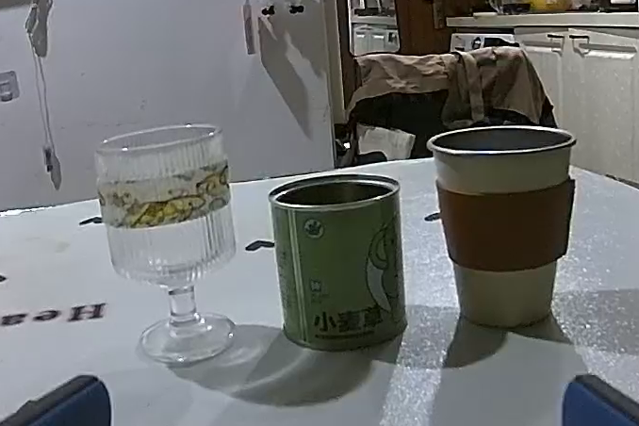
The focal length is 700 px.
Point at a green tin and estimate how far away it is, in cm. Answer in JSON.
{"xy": [339, 261], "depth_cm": 36.2}
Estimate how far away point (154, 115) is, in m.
1.332
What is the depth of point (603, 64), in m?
2.199
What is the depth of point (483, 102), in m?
1.427
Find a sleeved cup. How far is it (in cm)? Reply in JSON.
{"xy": [504, 223], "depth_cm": 36.2}
